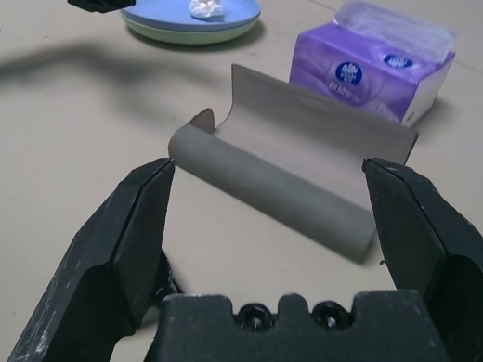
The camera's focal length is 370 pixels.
If you swept your gaze across the photo from one side edge to the other, which edge, left or right, should you start from to reach the white tissue wad as late as possible?
Options: left | right
left

If you counted objects on each side of the photo's vertical midline, which side's count, left or right, would leave out the white tissue wad?
Options: left | right
left

